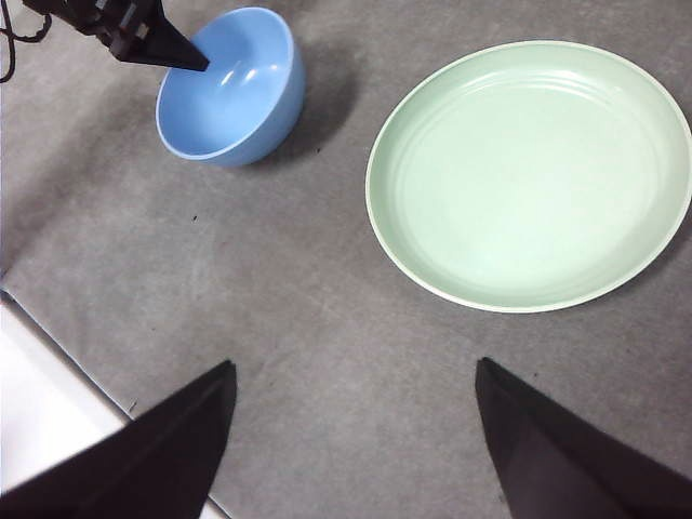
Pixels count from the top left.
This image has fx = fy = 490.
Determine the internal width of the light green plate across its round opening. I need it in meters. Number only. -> 0.191
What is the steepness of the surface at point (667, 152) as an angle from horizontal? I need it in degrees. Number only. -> 68
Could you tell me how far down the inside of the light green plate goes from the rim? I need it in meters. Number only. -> 0.025
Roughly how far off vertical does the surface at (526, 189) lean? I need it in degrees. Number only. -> 89
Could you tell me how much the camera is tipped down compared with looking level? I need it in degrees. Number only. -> 60
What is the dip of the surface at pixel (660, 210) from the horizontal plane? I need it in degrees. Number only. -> 56
